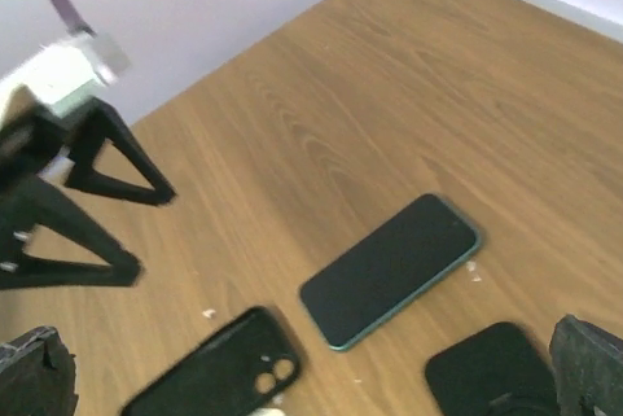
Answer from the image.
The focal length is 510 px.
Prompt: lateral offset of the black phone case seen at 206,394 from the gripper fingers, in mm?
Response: 83 millimetres to the left

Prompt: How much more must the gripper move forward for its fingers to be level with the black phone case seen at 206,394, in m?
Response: Around 0.212 metres

